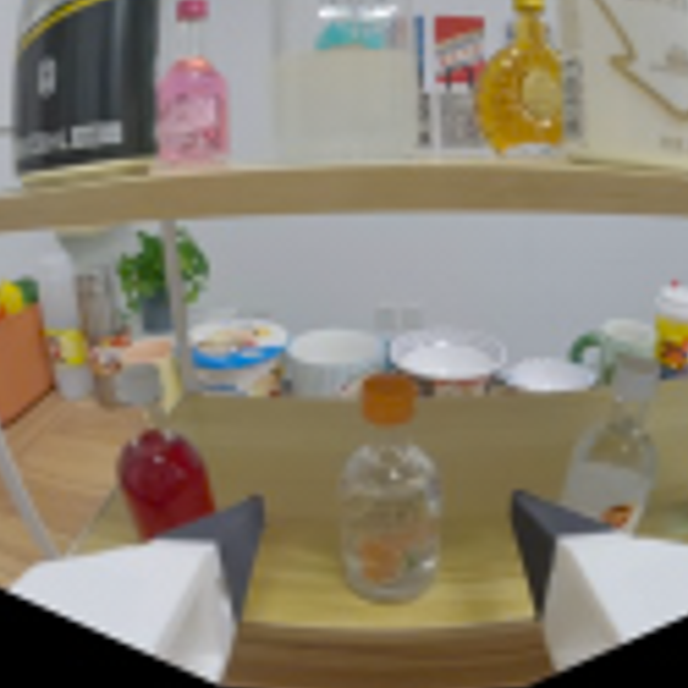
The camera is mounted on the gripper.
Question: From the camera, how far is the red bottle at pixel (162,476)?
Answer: 173 mm

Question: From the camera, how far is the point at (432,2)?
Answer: 1555 mm

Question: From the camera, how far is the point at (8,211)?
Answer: 113 mm

